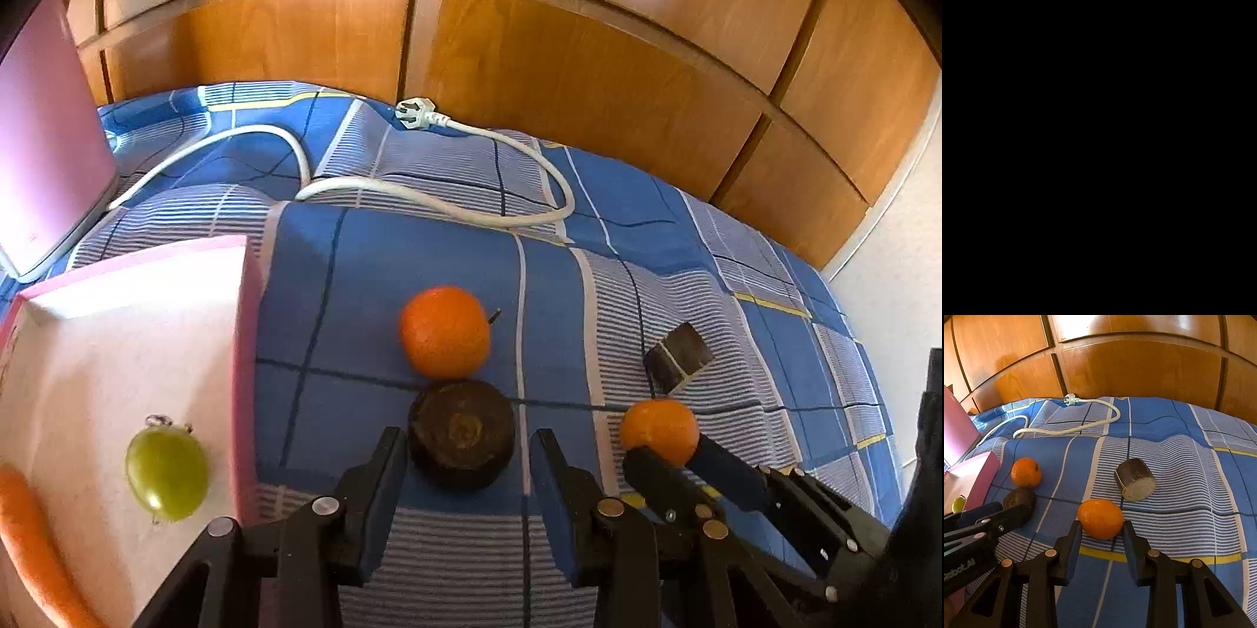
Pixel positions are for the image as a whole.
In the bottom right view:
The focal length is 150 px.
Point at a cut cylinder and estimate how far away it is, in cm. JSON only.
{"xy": [1135, 479], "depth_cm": 12.2}
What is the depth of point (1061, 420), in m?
0.256
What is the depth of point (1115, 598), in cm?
8.9
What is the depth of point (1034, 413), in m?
0.308
